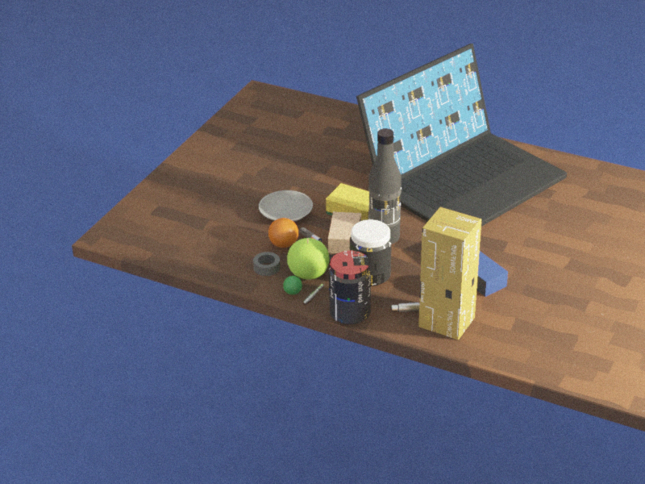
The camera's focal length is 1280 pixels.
Q: Estimate the real-world distance between the ball at (293, 285) and the box at (341, 231).
A: About 0.18m.
Q: which one closer to camera, the point at (136, 460) or the laptop at (451, 142)?
A: The laptop at (451, 142).
Q: Tell me the distance from the viewpoint to the ball at (293, 285).
A: About 2.29m.
Q: Estimate the camera's range to the box at (341, 231).
A: About 2.41m.
Q: Relative to the camera, is the point at (439, 164) farther off than the point at (200, 421)? Write 1 for yes and 0 for no.
A: 0
Q: Between the point at (110, 211) and the point at (115, 195), which is nearer the lens?
A: The point at (110, 211).
Q: How distant is the point at (200, 421) from the laptop at (451, 142)?
A: About 1.05m.
